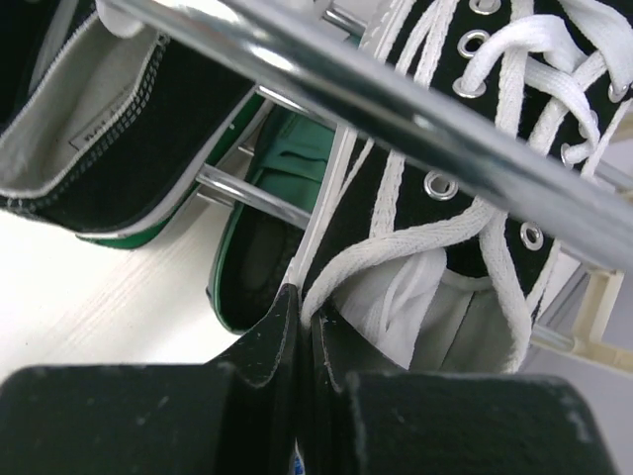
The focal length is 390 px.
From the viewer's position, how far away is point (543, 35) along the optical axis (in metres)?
0.12

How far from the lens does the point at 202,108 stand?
16.2cm

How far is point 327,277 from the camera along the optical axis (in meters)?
0.11

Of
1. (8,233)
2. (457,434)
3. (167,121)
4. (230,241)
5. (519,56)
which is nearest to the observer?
(457,434)

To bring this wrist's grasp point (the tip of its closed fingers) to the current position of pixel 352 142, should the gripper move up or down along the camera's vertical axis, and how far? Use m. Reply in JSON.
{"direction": "up", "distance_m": 0.053}

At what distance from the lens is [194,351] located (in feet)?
1.25

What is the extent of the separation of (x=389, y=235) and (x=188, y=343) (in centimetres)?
32.2

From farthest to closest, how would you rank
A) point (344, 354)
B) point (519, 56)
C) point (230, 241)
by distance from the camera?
point (230, 241), point (519, 56), point (344, 354)

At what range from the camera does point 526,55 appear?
11.9 cm

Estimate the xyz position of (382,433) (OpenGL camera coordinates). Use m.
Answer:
(0.005, -0.015, -0.031)

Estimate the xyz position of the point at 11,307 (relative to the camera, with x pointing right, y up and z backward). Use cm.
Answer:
(-27.8, -6.1, -34.9)

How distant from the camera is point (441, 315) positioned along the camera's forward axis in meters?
0.14

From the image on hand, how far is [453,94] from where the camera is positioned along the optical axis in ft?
0.39

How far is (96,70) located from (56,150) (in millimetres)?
32

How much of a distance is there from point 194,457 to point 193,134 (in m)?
0.16

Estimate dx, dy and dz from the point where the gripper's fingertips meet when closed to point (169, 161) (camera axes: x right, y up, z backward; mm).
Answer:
(-58, 54, -14)

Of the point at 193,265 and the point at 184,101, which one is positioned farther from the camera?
the point at 193,265

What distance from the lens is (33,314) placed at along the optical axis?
35.3cm

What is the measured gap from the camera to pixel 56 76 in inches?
4.97

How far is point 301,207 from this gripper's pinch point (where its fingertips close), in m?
0.15

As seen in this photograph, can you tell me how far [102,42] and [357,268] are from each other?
118 mm

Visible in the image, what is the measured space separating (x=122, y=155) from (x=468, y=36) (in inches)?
4.91

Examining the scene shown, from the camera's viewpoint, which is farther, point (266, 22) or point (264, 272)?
point (264, 272)

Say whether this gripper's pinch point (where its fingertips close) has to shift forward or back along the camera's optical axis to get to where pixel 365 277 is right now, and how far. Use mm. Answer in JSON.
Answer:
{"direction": "back", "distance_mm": 29}

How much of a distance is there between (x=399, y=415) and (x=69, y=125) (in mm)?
153

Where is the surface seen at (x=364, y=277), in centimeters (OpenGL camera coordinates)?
(1.5, -1.1, -12.0)

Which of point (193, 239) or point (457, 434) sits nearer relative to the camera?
point (457, 434)
